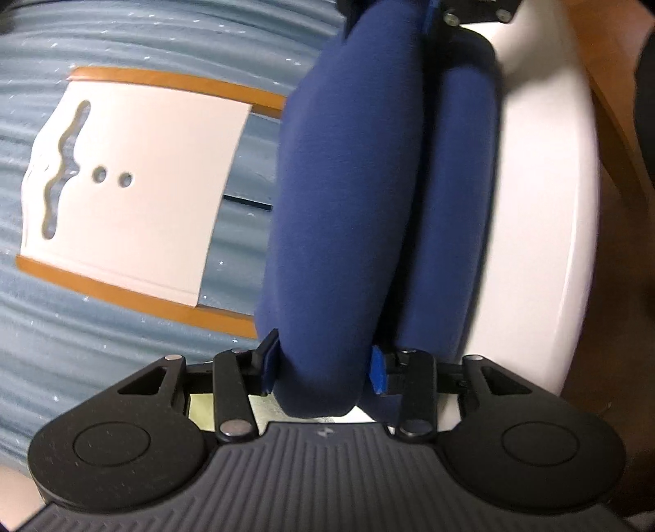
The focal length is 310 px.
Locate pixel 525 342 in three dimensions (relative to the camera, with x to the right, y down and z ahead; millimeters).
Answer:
(72, 27, 94)

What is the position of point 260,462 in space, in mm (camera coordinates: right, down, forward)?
(-13, 38, 50)

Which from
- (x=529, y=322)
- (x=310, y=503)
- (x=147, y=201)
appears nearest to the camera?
(x=310, y=503)

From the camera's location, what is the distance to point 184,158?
37.8cm

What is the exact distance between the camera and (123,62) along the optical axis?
0.835 m

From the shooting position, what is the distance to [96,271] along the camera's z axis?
13.24 inches

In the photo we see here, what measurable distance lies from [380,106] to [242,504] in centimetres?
12.4

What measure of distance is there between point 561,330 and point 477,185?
0.218 feet

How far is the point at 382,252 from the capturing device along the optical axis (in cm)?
11.2

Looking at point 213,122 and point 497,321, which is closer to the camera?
point 497,321

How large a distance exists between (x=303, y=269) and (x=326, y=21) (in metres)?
1.644

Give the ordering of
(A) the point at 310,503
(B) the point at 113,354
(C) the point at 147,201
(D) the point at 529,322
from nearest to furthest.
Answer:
(A) the point at 310,503, (D) the point at 529,322, (C) the point at 147,201, (B) the point at 113,354

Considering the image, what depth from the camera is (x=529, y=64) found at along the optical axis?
102 millimetres

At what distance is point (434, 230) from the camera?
115 mm

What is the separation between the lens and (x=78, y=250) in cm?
32.8

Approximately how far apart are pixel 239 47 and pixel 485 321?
4.539ft

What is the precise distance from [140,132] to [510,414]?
48.9 cm

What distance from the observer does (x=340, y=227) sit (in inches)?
4.34

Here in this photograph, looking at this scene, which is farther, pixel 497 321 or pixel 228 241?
pixel 228 241

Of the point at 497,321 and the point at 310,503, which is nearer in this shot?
the point at 310,503

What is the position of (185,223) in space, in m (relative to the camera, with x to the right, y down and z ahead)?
(-0.195, -0.060, 0.383)

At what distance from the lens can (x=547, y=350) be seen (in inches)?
3.32

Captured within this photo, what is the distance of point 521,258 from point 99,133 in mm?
515
